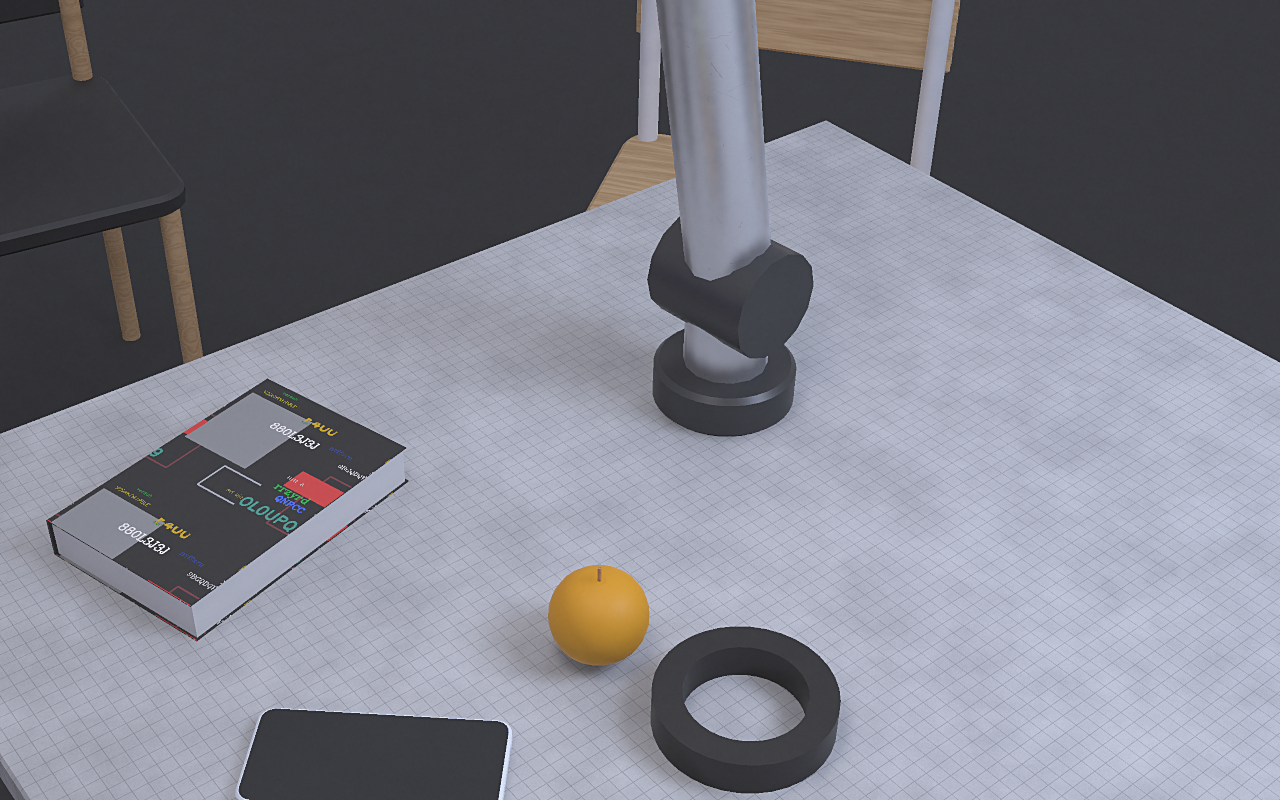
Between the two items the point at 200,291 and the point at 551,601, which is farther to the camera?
the point at 200,291

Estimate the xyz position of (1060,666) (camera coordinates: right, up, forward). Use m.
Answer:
(0.264, -0.167, 1.054)

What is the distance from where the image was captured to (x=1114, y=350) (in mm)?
1339

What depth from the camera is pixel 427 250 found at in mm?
2964

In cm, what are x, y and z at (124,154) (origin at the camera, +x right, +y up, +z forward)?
(-69.7, 33.2, 226.8)

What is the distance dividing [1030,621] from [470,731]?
0.370 meters

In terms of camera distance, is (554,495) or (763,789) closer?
(763,789)

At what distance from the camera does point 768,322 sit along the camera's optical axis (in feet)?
3.908

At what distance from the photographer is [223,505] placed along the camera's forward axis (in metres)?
1.112

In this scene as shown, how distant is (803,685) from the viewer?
101.1cm

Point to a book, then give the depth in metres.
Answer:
(228,506), 1.111 metres

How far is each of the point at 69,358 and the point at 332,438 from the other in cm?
165.7

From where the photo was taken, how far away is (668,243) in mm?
1201

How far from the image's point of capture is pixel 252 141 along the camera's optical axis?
327.2 cm

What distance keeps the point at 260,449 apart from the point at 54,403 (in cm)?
155.4

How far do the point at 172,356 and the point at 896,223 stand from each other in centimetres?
154.5

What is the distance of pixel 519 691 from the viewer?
102.6 cm

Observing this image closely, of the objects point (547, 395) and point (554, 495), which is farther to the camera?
point (547, 395)
